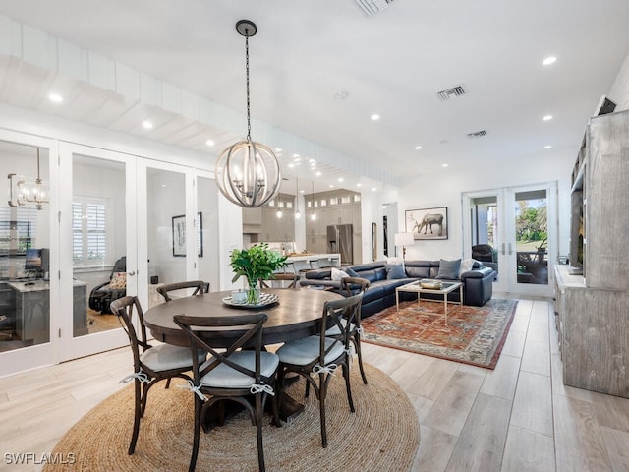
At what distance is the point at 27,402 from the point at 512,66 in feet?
17.5

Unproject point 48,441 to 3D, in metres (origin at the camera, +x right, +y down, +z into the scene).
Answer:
(-1.71, 1.32, 1.92)

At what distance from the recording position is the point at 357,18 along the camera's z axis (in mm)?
2330

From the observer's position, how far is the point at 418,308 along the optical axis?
5250 mm

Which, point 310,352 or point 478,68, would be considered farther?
point 478,68

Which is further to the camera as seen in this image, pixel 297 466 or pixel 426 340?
pixel 426 340

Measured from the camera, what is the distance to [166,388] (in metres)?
2.56

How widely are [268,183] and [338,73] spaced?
1353 millimetres

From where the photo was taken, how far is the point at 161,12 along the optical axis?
87.3 inches

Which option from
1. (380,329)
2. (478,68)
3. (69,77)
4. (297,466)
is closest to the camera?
(297,466)

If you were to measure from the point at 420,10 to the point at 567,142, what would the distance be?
16.7 feet

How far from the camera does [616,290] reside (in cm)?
230

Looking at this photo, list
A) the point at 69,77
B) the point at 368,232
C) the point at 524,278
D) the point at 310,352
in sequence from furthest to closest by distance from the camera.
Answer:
the point at 368,232
the point at 524,278
the point at 69,77
the point at 310,352

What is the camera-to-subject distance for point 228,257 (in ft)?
16.0

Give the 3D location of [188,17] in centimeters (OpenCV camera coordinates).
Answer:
(-96, -166, 227)

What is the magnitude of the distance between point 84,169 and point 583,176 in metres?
5.32

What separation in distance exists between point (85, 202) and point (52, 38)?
1683 millimetres

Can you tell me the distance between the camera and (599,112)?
2635mm

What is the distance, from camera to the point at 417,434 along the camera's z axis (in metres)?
1.91

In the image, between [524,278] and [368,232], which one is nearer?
[524,278]

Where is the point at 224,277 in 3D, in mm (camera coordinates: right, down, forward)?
(-1439, 668, 4793)

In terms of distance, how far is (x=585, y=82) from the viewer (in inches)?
133

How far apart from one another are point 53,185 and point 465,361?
4.69m
